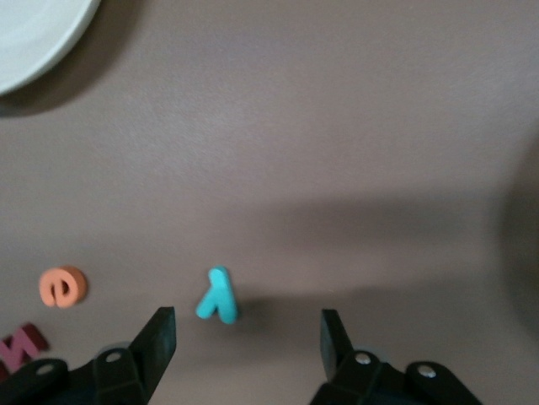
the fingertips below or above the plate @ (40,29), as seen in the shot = below
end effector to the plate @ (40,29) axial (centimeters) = 4
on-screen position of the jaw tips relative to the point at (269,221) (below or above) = below
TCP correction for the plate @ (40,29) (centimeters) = 12 left, 16 up
